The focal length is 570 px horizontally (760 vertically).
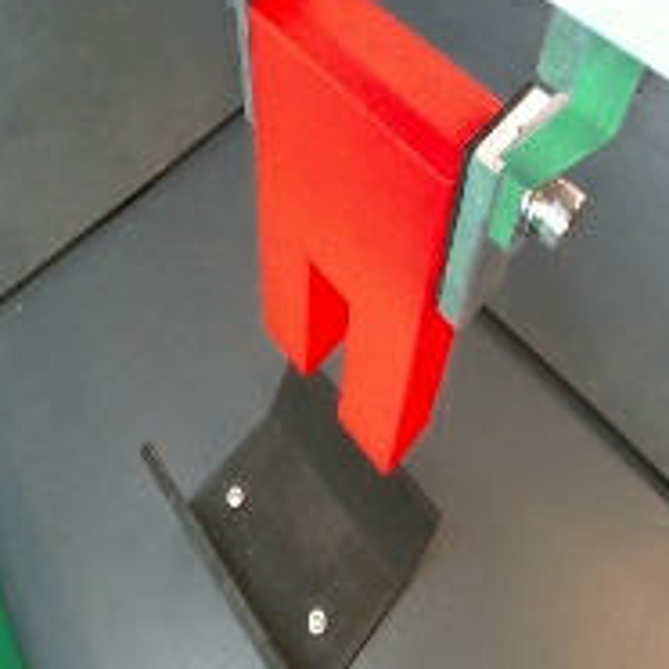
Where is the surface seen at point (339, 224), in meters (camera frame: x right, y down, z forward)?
(0.001, -0.022, 0.149)

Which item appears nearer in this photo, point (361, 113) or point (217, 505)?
point (361, 113)

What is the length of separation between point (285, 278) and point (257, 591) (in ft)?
0.609

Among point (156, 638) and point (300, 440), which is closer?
point (156, 638)

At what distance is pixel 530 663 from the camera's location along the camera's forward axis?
0.309m

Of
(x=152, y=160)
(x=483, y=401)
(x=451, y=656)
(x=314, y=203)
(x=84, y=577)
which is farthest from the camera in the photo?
(x=152, y=160)

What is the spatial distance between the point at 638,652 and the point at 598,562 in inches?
1.49

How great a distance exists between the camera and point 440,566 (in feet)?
1.095

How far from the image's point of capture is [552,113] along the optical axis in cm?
9.6

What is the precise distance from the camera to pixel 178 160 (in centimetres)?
49.4

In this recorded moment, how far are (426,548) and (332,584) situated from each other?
5.6 centimetres

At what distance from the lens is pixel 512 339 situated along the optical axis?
0.396 m

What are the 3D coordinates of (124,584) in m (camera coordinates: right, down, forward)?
(-0.126, 0.112, 0.339)

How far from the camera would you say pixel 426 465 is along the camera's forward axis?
36.1cm

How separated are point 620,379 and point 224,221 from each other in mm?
303

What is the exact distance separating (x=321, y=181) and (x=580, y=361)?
0.273 m

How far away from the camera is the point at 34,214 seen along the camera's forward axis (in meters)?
0.437

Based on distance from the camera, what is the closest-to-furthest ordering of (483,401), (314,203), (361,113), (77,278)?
(361,113), (314,203), (483,401), (77,278)

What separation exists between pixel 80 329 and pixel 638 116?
1.291 feet

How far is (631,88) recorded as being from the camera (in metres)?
0.085

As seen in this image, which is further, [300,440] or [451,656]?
[300,440]

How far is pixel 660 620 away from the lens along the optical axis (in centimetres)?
31.4

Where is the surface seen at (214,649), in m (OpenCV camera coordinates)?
(-0.068, 0.133, 0.321)
